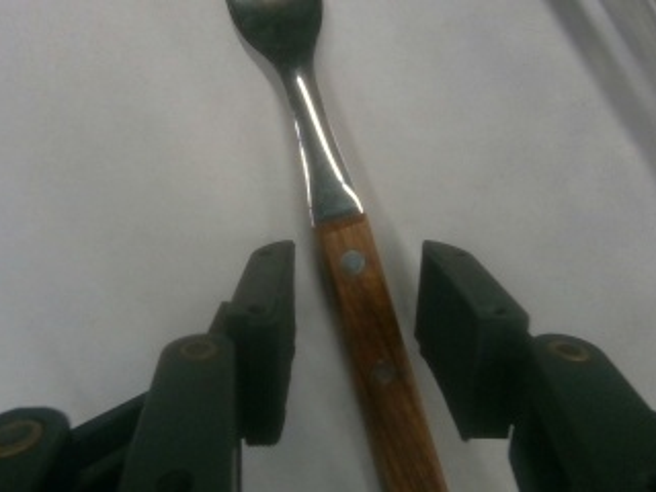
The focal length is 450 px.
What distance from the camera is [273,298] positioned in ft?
0.244

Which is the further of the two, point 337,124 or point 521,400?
point 337,124

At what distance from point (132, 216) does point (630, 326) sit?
136 millimetres

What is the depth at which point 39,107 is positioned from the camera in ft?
0.376

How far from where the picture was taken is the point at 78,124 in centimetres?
11.5

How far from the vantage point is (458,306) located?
0.077 metres

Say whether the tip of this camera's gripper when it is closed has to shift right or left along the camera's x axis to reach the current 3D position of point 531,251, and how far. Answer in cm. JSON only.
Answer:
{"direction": "right", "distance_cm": 4.8}

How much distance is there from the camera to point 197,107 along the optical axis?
11.6 centimetres

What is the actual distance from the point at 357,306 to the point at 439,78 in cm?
6.4

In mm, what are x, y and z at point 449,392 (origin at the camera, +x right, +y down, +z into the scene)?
(22, 27, 82)

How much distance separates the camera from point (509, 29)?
0.119 metres

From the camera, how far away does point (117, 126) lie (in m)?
0.115

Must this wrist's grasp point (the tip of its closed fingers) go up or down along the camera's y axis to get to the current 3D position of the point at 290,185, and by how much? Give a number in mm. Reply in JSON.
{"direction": "up", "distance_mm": 22}

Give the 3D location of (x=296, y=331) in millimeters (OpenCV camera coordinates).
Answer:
(-8, 22, 115)

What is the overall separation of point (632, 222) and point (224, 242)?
10.9 centimetres

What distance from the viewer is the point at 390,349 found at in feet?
0.333

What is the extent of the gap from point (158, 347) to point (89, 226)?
1.45 inches

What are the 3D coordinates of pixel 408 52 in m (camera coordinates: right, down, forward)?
(0.021, -0.051, 0.118)

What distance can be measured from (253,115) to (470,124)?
57 millimetres

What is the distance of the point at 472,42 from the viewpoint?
118mm

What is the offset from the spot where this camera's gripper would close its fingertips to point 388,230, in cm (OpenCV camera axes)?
(1.0, -1.1, 0.6)

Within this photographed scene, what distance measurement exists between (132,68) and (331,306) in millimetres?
82

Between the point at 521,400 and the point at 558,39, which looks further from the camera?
the point at 558,39

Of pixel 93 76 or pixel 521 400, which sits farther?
pixel 93 76

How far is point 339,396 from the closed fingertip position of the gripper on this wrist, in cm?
3.4
